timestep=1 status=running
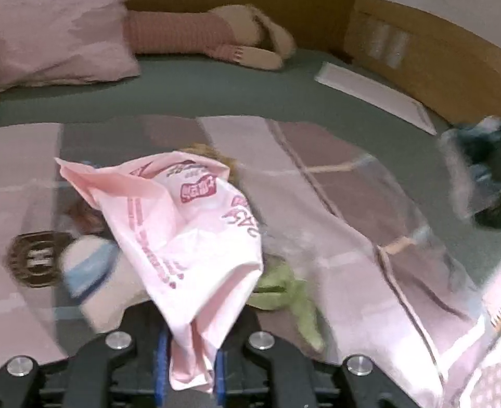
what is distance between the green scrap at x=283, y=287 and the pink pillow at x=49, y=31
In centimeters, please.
About 79.1 centimetres, straight-line.
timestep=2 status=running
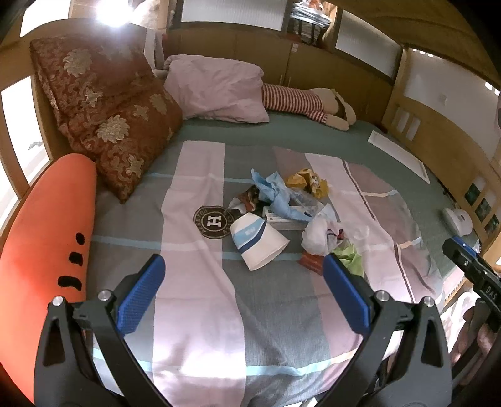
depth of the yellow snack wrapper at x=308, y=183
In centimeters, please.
Close to 41.8 centimetres.
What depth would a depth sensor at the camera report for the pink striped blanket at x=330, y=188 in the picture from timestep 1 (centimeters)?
Estimated at 56.1 centimetres.
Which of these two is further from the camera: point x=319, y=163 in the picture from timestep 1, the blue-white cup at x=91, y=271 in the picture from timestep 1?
Point x=319, y=163 in the picture from timestep 1 sits farther back.
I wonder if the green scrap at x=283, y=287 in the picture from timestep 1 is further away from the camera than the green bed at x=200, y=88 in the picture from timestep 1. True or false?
False
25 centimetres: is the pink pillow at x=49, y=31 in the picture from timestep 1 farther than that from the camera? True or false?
True
